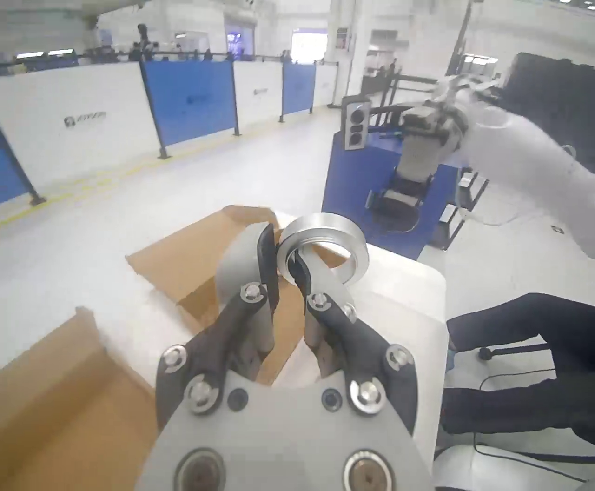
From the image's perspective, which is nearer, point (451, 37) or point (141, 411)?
point (141, 411)

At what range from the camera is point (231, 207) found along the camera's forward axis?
2.368 ft

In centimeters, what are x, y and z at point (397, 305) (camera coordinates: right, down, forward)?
(19.7, 10.9, 40.0)

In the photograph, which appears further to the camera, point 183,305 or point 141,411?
point 183,305

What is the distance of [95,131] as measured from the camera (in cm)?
238.8

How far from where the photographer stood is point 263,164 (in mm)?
3130

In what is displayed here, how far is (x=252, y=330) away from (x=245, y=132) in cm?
471.2

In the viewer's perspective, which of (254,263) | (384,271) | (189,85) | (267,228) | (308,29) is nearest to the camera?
(254,263)

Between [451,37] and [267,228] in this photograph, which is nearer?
[267,228]

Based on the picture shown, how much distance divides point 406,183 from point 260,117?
15.799ft

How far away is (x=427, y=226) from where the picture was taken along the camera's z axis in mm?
1159

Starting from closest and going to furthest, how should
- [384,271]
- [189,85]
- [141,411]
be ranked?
[141,411]
[384,271]
[189,85]

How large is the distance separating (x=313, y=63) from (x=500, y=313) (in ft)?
19.979

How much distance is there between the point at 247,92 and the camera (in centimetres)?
384.7

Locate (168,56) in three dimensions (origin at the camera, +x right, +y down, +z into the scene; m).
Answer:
(-1.543, -2.429, 2.702)

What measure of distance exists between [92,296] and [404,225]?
179.8 cm

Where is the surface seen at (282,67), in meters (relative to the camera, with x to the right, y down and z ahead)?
(-0.123, -3.531, 4.297)

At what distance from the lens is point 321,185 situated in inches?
104.71

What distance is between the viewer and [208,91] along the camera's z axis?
322.5 centimetres

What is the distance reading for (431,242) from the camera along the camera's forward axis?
1.818 m

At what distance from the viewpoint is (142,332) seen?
42.5cm

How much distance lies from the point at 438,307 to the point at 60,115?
342.4 cm

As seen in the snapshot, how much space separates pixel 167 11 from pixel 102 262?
4641 millimetres
